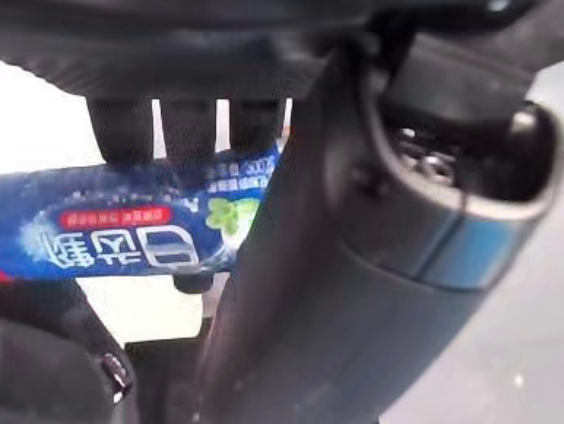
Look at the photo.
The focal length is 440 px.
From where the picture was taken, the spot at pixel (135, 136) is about 12 cm away.
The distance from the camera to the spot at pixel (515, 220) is 5 cm.
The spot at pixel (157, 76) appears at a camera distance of 7 cm.
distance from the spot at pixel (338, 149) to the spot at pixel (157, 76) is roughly 3 cm
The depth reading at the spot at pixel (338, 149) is 6 cm.
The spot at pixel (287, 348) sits 7 cm from the camera.
